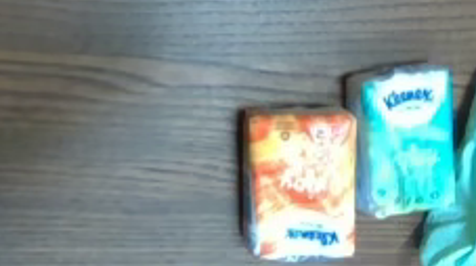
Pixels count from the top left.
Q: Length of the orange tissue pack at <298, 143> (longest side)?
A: Roughly 3.0 inches.
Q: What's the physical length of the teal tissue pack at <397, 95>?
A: Roughly 3.0 inches.
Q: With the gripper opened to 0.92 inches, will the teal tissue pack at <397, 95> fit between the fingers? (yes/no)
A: No.
